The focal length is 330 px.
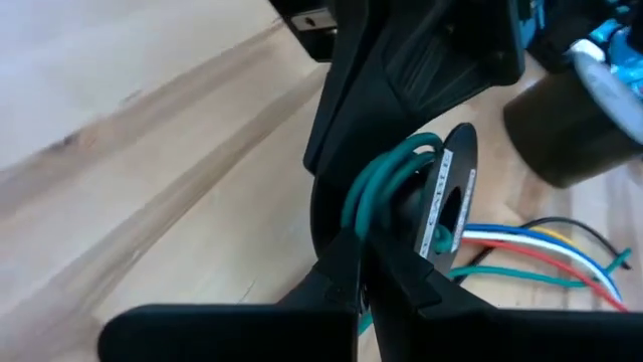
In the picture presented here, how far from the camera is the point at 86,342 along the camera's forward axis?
0.371 ft

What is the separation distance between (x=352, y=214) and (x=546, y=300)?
0.718 feet

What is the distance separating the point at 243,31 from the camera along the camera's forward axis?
0.223 m

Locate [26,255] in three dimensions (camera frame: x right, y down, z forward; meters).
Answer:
(-0.108, 0.026, 0.116)

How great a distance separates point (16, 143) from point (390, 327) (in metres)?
0.160

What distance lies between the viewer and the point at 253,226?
6.36 inches

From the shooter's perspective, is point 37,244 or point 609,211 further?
point 609,211

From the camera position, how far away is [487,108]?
0.331 metres

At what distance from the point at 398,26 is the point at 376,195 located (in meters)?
0.055

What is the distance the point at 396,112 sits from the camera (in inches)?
4.24

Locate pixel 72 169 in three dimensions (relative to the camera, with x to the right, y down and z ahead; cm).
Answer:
(-10.6, -0.6, 13.6)

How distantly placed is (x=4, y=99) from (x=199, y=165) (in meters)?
0.082

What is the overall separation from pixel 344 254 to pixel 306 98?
0.161 metres

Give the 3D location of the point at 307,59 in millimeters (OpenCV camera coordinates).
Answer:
(-12, -92, 241)

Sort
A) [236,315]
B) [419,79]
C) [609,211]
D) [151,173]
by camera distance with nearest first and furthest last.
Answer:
1. [236,315]
2. [419,79]
3. [151,173]
4. [609,211]

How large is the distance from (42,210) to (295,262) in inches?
4.18

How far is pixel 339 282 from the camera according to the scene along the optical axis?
0.066 meters

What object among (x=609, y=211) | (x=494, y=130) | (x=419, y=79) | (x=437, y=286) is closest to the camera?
(x=437, y=286)

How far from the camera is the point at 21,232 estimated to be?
119 millimetres

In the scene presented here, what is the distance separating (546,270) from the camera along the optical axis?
254mm

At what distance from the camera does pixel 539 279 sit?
243 millimetres

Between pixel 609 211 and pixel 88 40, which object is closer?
pixel 88 40

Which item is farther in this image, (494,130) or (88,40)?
(494,130)
